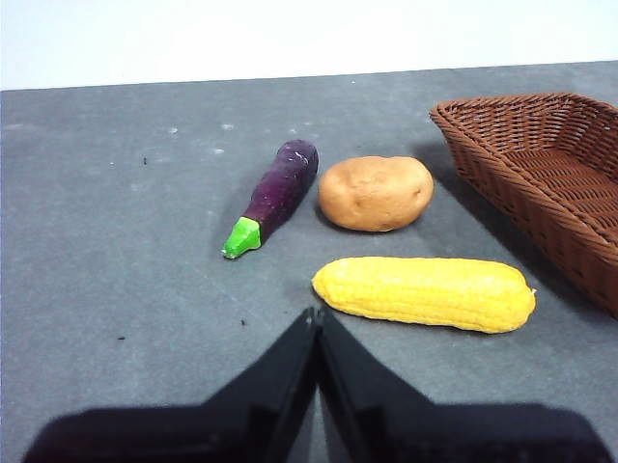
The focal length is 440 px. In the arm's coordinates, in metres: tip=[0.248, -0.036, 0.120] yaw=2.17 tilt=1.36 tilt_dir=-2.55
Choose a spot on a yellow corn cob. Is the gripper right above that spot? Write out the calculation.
Yellow corn cob: pixel (486, 296)
Spot straight below the gripper: below the image
Error right in the image ~ 0.100 m
Error up in the image ~ 0.098 m
Image right, in the arm's axes = (cos(yaw), sin(yaw)) = (cos(2.17), sin(2.17)) = (-0.564, 0.826)
Image up, in the arm's axes = (-sin(yaw), cos(yaw)) = (-0.826, -0.564)
Move = error right * image right + error up * image up = 0.100 * (-0.564, 0.826) + 0.098 * (-0.826, -0.564) = (-0.137, 0.027) m
Goal = tip + move = (0.248, -0.036) + (-0.137, 0.027) = (0.111, -0.009) m
Length of the move = sqrt((-0.137)**2 + 0.027**2) = 0.140 m
Lined up (within 0.02 m)? 0.140 >= 0.02, so no
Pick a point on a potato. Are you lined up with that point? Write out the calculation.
Potato: pixel (370, 193)
Spot straight below the gripper: below the image
Error right in the image ~ 0.042 m
Error up in the image ~ 0.200 m
Image right, in the arm's axes = (cos(yaw), sin(yaw)) = (cos(2.17), sin(2.17)) = (-0.564, 0.826)
Image up, in the arm's axes = (-sin(yaw), cos(yaw)) = (-0.826, -0.564)
Move = error right * image right + error up * image up = 0.042 * (-0.564, 0.826) + 0.200 * (-0.826, -0.564) = (-0.189, -0.078) m
Goal = tip + move = (0.248, -0.036) + (-0.189, -0.078) = (0.059, -0.114) m
Length of the move = sqrt((-0.189)**2 + (-0.078)**2) = 0.204 m
Lined up (within 0.02 m)? 0.204 >= 0.02, so no
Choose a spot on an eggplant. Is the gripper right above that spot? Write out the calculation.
Eggplant: pixel (282, 188)
Spot straight below the gripper: below the image
Error right in the image ~ -0.027 m
Error up in the image ~ 0.227 m
Image right, in the arm's axes = (cos(yaw), sin(yaw)) = (cos(2.17), sin(2.17)) = (-0.564, 0.826)
Image up, in the arm's axes = (-sin(yaw), cos(yaw)) = (-0.826, -0.564)
Move = error right * image right + error up * image up = -0.027 * (-0.564, 0.826) + 0.227 * (-0.826, -0.564) = (-0.172, -0.150) m
Goal = tip + move = (0.248, -0.036) + (-0.172, -0.150) = (0.076, -0.186) m
Length of the move = sqrt((-0.172)**2 + (-0.150)**2) = 0.228 m
Lined up (within 0.02 m)? 0.228 >= 0.02, so no
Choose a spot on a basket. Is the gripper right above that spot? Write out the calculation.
Basket: pixel (537, 153)
Spot straight below the gripper: below the image
Error right in the image ~ 0.240 m
Error up in the image ~ 0.351 m
Image right, in the arm's axes = (cos(yaw), sin(yaw)) = (cos(2.17), sin(2.17)) = (-0.564, 0.826)
Image up, in the arm's axes = (-sin(yaw), cos(yaw)) = (-0.826, -0.564)
Move = error right * image right + error up * image up = 0.240 * (-0.564, 0.826) + 0.351 * (-0.826, -0.564) = (-0.425, 0.000) m
Goal = tip + move = (0.248, -0.036) + (-0.425, 0.000) = (-0.177, -0.036) m
Length of the move = sqrt((-0.425)**2 + 0.000**2) = 0.425 m
Lined up (within 0.02 m)? 0.425 >= 0.02, so no
